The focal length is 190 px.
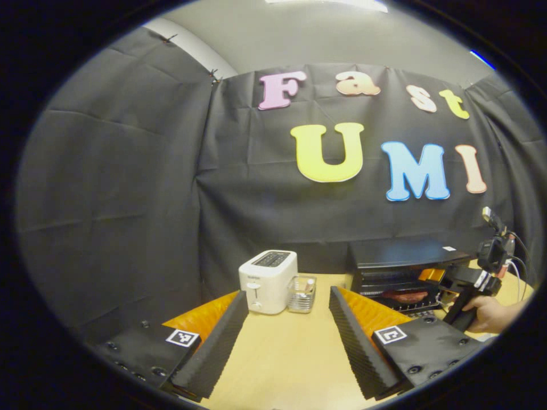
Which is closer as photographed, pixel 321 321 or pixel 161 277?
pixel 321 321

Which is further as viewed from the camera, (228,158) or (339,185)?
(228,158)

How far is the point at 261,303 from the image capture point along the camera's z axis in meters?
0.465

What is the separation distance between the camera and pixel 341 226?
770 mm

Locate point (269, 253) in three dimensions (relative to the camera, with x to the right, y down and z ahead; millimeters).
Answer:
(-16, 195, 622)

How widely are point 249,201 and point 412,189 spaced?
0.792 meters

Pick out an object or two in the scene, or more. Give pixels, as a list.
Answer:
- table [283,364]

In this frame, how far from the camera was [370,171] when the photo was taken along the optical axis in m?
0.741

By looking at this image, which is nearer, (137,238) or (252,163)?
(137,238)

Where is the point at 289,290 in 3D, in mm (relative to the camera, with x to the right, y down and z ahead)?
(46, 292, 494)

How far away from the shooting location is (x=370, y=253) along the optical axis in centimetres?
45.7

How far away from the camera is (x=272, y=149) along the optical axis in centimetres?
88.0

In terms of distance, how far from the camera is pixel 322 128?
0.818 m

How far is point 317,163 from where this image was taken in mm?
808

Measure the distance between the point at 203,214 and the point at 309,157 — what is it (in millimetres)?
621

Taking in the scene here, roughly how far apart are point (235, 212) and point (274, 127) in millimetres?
548

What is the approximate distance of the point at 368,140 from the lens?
752 mm

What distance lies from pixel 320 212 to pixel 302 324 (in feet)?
1.766
